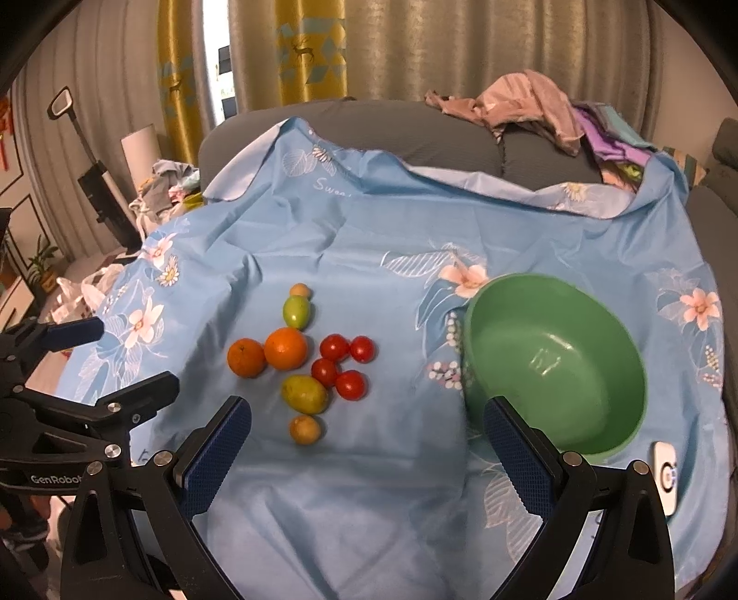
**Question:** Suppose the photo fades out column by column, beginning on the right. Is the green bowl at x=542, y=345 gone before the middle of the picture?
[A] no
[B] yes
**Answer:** [B] yes

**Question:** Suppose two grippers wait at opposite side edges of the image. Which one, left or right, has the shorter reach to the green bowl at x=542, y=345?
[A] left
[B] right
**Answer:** [B] right

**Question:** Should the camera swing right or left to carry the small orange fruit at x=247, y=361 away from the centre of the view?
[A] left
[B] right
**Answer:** [B] right

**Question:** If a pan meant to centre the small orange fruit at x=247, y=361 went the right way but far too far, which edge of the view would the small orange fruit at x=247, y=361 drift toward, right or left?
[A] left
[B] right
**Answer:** [B] right

